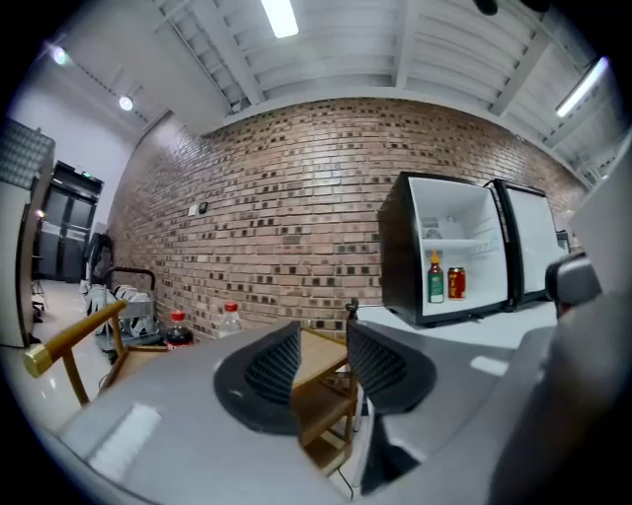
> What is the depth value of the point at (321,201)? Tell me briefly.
I'd say 34.7 inches.
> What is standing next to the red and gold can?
A green bottle with a yellowish top is standing next to the can.
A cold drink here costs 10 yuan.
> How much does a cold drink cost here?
10 yuan
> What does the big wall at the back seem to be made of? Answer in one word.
Brick
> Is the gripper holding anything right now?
No, its black fingers are apart and there is nothing held between them.
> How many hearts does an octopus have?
An octopus has three hearts.
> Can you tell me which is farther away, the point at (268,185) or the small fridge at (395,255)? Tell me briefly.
The point at (268,185) is further away.
